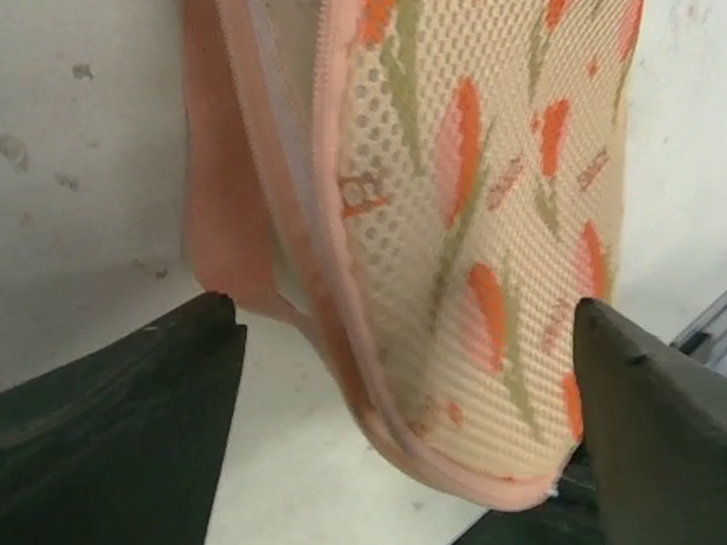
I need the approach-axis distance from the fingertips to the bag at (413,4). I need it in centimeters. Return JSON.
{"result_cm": 3.7}
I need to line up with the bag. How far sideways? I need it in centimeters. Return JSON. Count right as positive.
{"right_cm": 0.2}
